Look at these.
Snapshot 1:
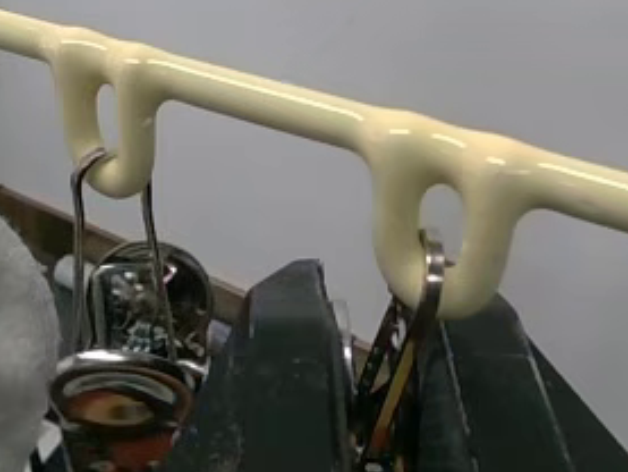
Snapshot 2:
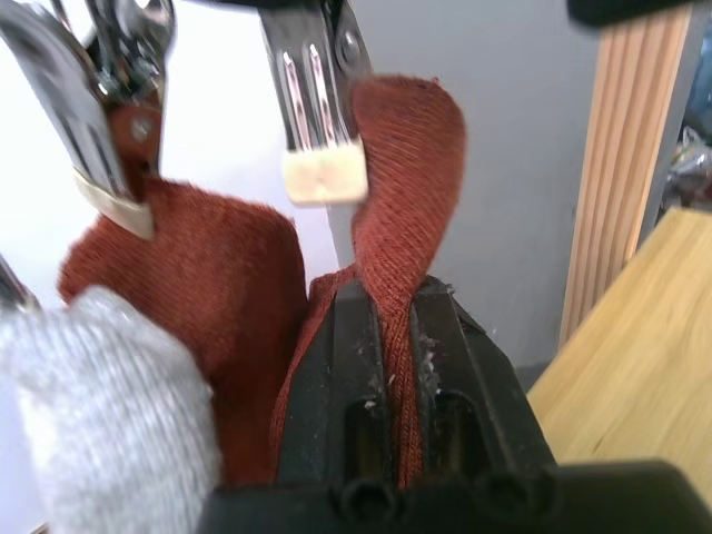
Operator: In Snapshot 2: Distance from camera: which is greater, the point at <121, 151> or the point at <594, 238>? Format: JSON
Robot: {"estimate": "point at <594, 238>"}
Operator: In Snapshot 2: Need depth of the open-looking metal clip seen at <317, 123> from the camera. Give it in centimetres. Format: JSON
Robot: {"estimate_cm": 8.5}
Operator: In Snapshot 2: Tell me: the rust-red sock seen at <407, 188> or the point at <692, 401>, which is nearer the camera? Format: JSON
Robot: {"estimate": "rust-red sock seen at <407, 188>"}
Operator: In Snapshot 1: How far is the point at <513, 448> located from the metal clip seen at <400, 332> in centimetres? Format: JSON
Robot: {"estimate_cm": 1.9}
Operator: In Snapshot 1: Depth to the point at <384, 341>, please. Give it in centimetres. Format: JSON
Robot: {"estimate_cm": 8.4}
